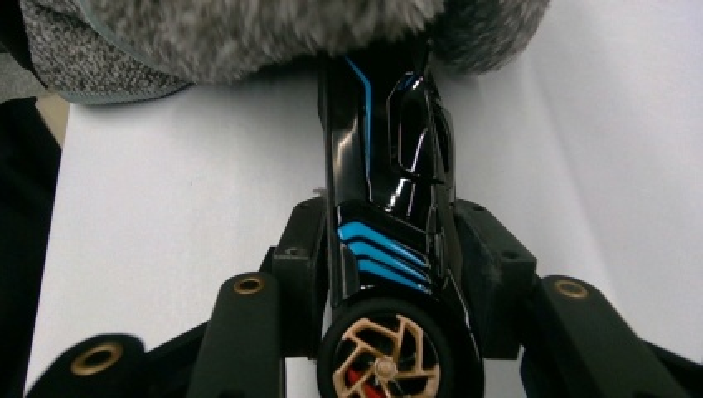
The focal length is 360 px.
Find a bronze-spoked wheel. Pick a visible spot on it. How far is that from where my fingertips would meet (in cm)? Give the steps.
Where the fingertips would meet: pixel (379, 220), depth ≈ 11.2 cm
Bronze-spoked wheel: pixel (383, 359), depth ≈ 6.8 cm
Forward = object depth - fingertip depth = 6.8 - 11.2 = -4.4 cm
Right of the fingertips ≈ -0.3 cm
Down from the fingertips ≈ 2.4 cm
Straight-line distance = sqrt(forward^2 + right^2 + down^2) = sqrt((-4.4)^2 + (-0.3)^2 + 2.4^2) = 5.0 cm
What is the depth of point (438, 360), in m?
0.07
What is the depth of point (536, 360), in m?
0.06
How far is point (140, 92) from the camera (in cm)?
15.0
